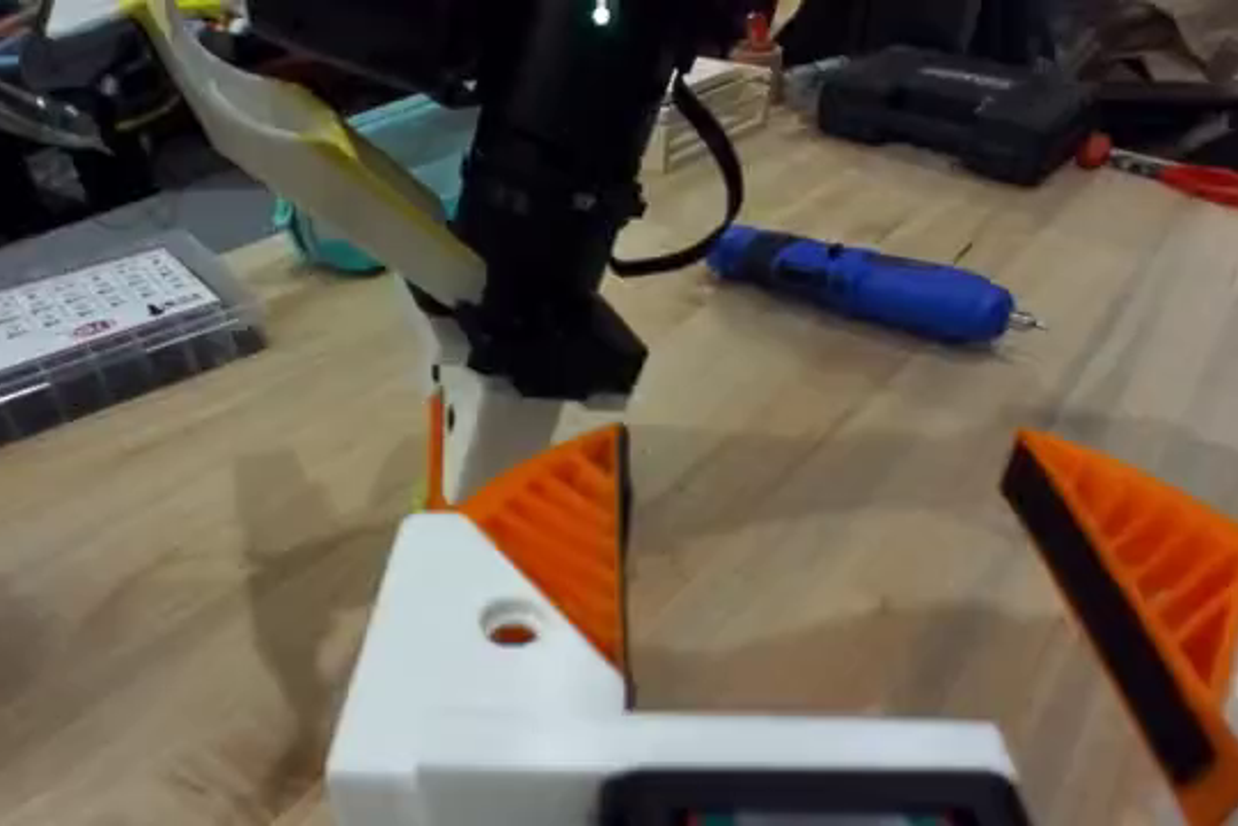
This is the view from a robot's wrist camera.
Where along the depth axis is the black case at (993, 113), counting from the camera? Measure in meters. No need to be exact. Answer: I'd estimate 0.76m.
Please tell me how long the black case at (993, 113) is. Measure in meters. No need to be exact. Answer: About 0.25m, I think.
